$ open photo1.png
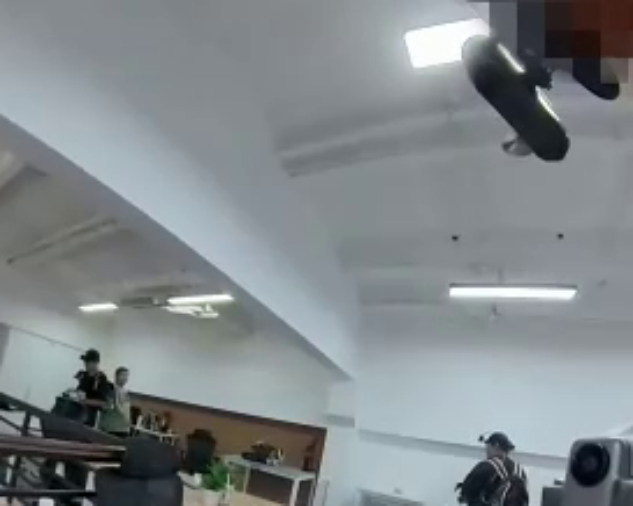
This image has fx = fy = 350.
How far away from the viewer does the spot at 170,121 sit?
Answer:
approximately 1.92 m
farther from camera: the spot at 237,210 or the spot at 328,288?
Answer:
the spot at 328,288
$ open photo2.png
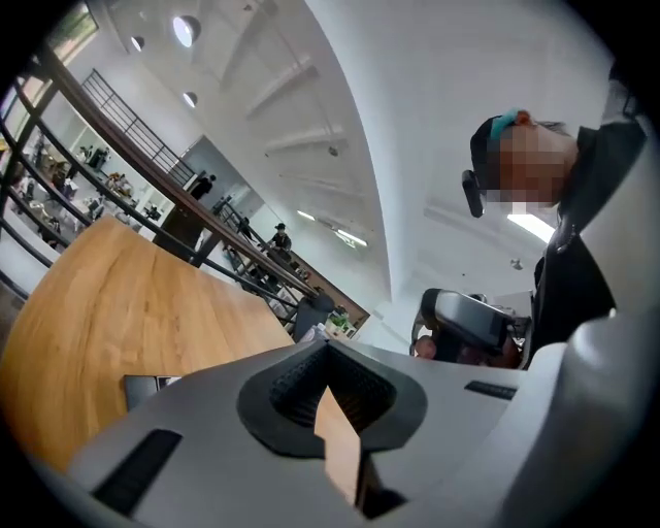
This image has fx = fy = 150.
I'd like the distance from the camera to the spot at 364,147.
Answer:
approximately 1.07 m
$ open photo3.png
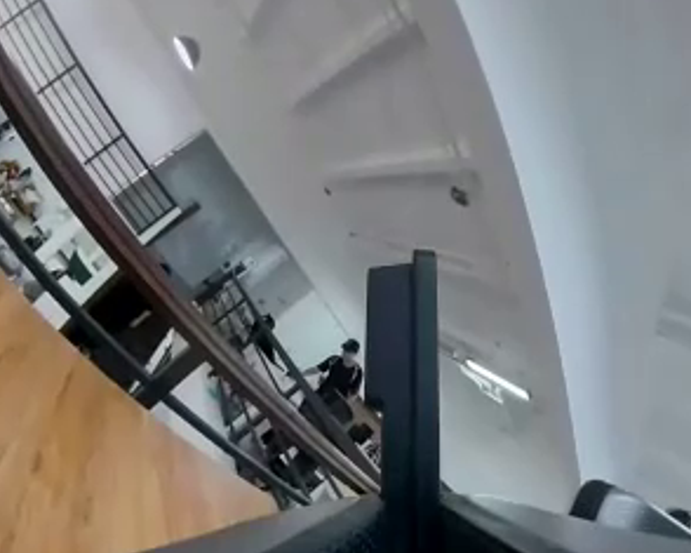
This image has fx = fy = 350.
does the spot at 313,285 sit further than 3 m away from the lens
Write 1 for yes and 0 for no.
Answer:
1
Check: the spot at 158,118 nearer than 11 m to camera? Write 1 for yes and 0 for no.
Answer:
1
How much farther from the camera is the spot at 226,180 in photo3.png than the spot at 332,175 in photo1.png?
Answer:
3.25 m
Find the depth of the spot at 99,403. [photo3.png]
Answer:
approximately 0.65 m
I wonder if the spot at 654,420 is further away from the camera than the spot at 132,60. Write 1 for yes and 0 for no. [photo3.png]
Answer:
0
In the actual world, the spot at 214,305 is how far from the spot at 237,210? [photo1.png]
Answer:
approximately 2.85 m
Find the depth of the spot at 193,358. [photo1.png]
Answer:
approximately 5.54 m
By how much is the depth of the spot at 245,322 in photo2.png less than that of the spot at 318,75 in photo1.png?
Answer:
1.97 m
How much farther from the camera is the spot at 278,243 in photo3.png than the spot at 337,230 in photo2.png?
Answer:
1.98 m
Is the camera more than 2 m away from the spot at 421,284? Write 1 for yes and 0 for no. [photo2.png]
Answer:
1
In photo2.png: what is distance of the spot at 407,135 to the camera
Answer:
approximately 1.34 m
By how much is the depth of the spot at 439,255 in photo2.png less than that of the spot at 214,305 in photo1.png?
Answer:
1.70 m
